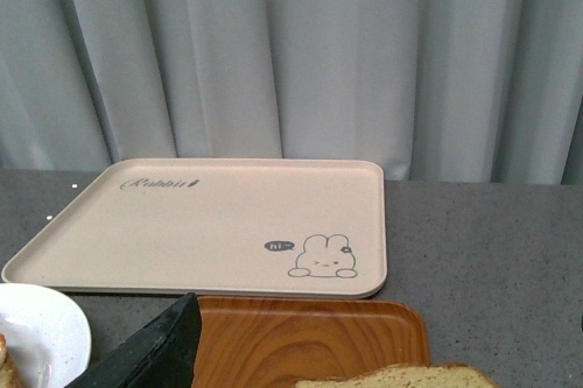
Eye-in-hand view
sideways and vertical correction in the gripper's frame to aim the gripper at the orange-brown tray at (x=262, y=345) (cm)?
7.7 cm left; 23.0 cm down.
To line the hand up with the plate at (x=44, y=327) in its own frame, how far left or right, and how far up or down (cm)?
25.6 cm left; 21.2 cm down.
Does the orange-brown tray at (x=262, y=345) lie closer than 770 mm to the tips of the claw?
Yep.
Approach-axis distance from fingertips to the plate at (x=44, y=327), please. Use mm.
199 mm.
